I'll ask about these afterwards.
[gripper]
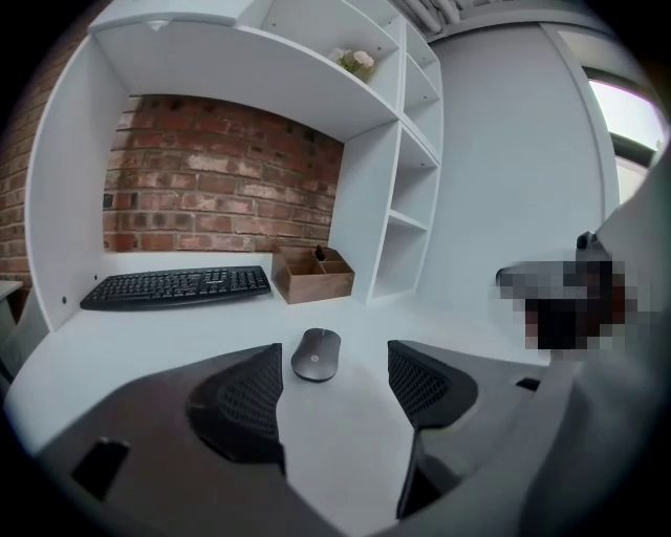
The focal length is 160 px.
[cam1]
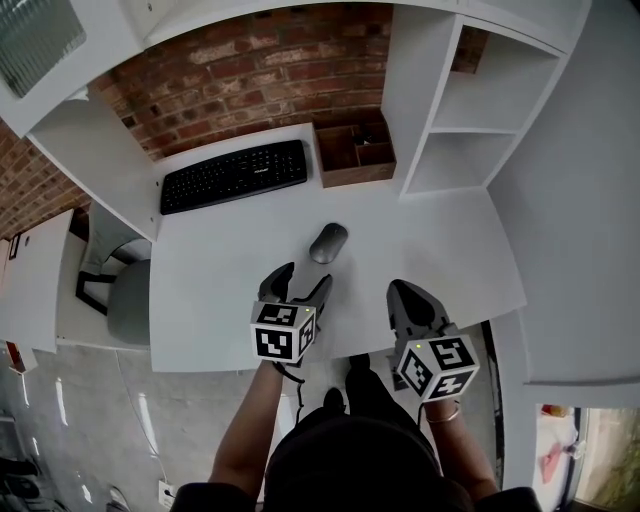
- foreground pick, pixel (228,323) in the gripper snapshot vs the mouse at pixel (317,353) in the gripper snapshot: the mouse at pixel (317,353) in the gripper snapshot
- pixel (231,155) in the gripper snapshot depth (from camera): 364 millimetres
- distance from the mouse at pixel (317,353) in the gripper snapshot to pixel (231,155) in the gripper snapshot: 558 millimetres
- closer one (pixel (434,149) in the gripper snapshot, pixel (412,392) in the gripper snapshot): pixel (412,392) in the gripper snapshot
